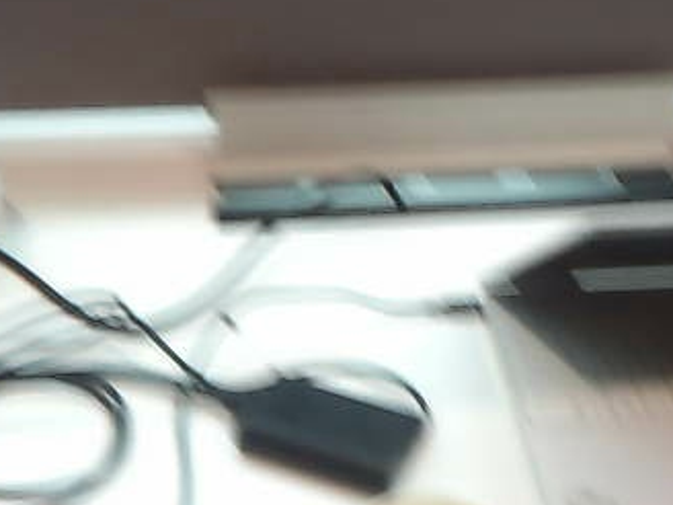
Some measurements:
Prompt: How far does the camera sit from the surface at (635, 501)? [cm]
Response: Close to 47.5 centimeters.

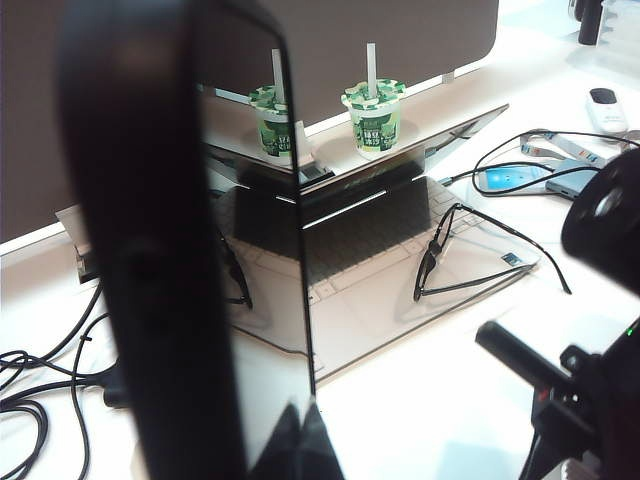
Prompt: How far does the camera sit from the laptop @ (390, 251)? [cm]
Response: Close to 53.1 centimeters.

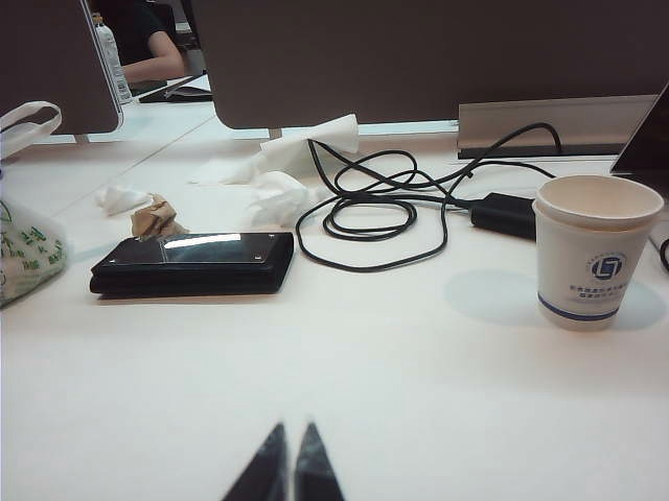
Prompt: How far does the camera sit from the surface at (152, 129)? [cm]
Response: Close to 100.8 centimeters.

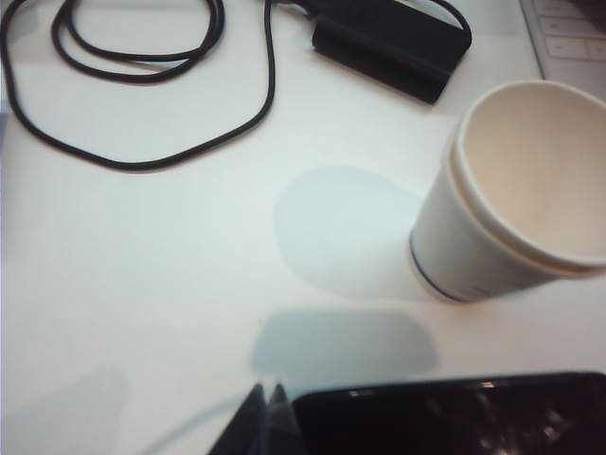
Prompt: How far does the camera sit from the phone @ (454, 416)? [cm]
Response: Close to 19.2 centimeters.

